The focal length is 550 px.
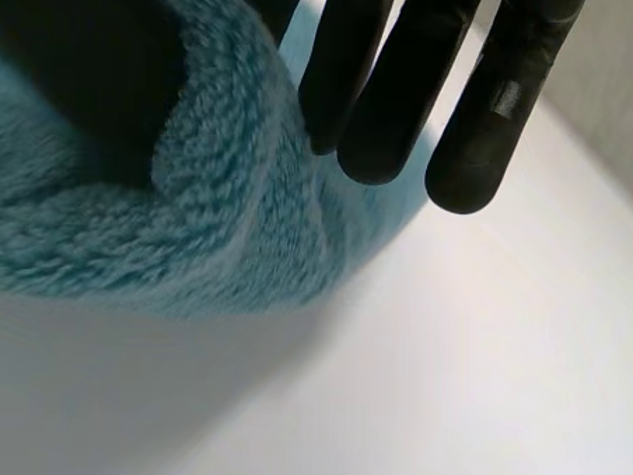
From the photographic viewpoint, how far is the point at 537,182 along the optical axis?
448 millimetres

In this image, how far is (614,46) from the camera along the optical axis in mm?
555

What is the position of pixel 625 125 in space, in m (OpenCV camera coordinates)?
(0.320, -0.117, 0.575)

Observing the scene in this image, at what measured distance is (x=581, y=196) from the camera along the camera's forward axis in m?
0.510

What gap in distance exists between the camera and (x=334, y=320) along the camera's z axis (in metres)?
0.214

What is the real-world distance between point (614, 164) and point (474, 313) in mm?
418

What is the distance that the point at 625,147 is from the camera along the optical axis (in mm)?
582

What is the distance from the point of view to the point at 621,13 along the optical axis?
0.543 metres

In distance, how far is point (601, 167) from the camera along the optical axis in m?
0.600

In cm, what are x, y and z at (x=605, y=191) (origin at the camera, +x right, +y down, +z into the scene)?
(29.7, -4.8, 57.5)

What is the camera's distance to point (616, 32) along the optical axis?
55.0 centimetres

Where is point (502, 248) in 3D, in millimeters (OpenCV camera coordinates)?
(107, 6, 324)

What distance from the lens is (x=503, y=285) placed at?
30.1 cm
